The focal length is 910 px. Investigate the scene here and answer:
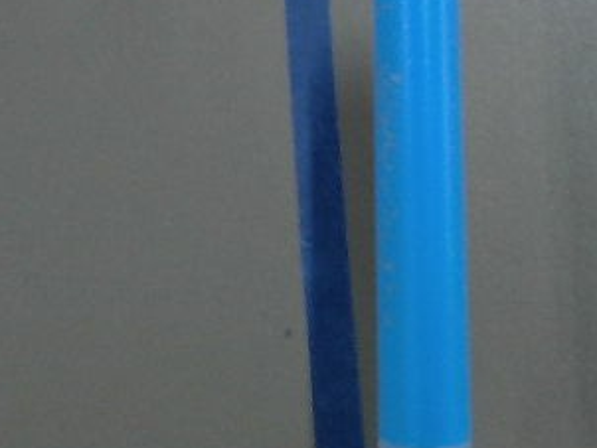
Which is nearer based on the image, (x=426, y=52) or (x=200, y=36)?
(x=426, y=52)

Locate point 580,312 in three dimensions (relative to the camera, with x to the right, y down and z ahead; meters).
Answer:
(0.059, 0.019, 0.192)

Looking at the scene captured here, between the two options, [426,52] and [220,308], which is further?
[220,308]

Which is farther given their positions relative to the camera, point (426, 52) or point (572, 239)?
point (572, 239)

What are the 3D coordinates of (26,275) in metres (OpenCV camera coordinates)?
(-0.058, 0.011, 0.203)

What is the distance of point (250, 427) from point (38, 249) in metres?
0.060

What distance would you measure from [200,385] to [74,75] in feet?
0.244

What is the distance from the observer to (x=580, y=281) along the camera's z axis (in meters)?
0.193

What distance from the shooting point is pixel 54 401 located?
20.0 centimetres

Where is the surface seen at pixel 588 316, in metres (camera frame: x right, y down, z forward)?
(0.061, 0.020, 0.192)

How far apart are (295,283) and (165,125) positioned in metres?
0.046

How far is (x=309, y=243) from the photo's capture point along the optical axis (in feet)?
0.651

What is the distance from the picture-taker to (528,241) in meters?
0.195

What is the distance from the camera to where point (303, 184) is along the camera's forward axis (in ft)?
0.655

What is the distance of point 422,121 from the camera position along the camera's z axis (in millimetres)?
148

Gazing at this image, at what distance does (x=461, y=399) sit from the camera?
14.8 centimetres

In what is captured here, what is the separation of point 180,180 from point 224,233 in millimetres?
15

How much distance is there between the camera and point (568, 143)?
196 millimetres

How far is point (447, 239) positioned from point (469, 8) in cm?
7.5

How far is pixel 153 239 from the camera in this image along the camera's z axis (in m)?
0.201

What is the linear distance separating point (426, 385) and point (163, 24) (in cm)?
10.6
